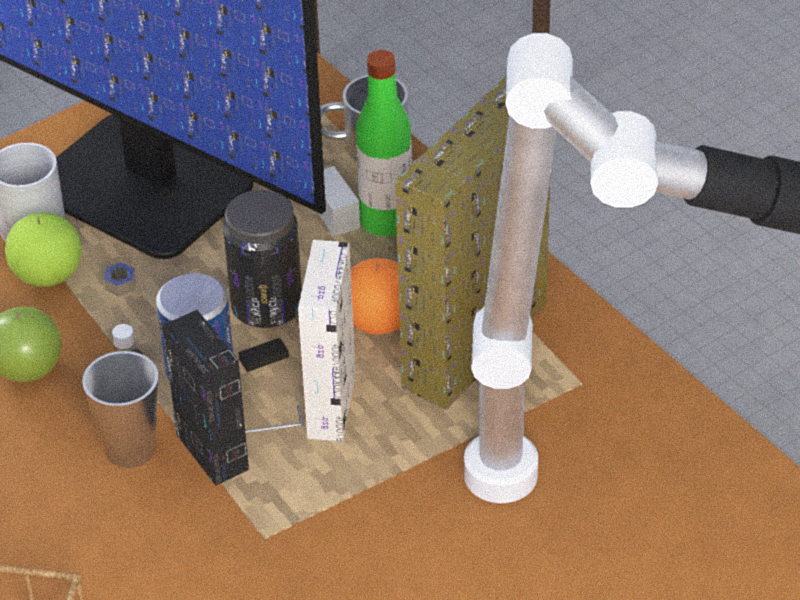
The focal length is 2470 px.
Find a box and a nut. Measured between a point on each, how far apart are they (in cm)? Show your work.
Box: at (206, 396), depth ~ 241.9 cm
Nut: at (120, 284), depth ~ 270.1 cm
Gap in the image plane ~ 16.1 cm
Depth gap = 270.1 - 241.9 = 28.2 cm
Distance = sqrt(gap in the image plane**2 + depth gap**2) = sqrt(16.1**2 + 28.2**2) = 32.5 cm
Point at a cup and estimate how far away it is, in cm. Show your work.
Pixel: (124, 406)
Edges: (120, 351), (120, 466)
Size in the image = 466 - 351 = 115 px
Real size ~ 12.0 cm
Depth = focal length * real size / size in the image = 2470 * 12.0 / 115 = 257.7 cm
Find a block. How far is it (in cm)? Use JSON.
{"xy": [339, 204], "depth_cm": 275.1}
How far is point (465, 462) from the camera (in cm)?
248.7
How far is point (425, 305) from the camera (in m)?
2.491
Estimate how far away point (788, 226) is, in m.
2.177
